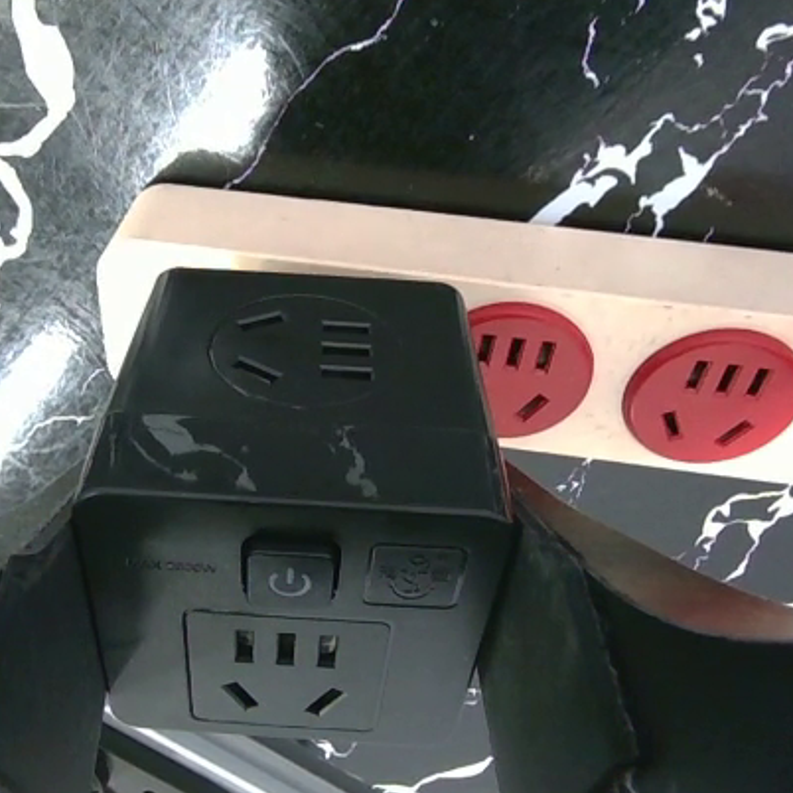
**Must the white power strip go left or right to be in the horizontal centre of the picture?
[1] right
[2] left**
2

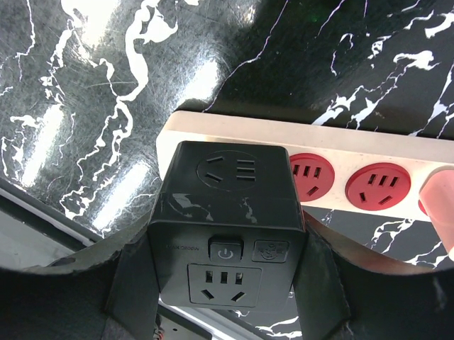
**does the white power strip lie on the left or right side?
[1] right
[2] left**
1

